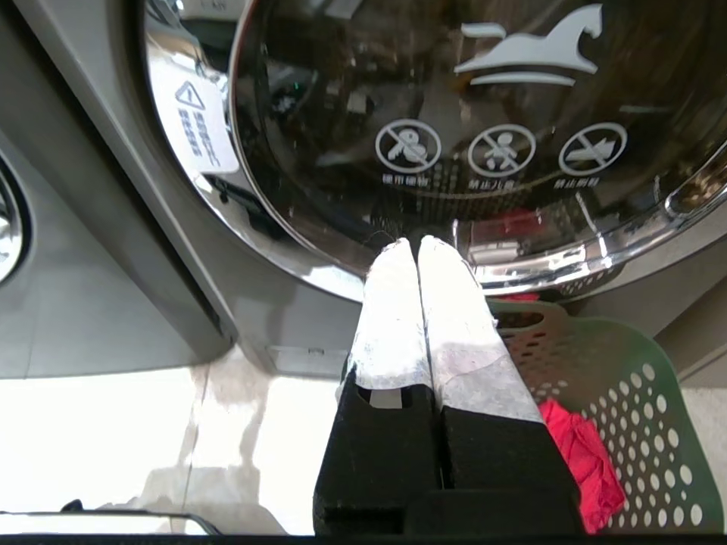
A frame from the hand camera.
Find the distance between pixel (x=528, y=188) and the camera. Maybe 46.4 cm.
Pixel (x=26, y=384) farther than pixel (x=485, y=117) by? By about 48.3 cm.
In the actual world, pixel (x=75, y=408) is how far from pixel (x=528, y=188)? Estimated: 83.4 cm.
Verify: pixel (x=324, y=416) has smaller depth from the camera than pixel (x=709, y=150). no
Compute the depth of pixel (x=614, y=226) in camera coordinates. Roughly 51.0 cm from the viewpoint.
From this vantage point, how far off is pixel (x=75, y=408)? Pixel (x=75, y=408) sits about 85.4 cm away.
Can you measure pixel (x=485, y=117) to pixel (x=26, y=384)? About 91.7 cm.
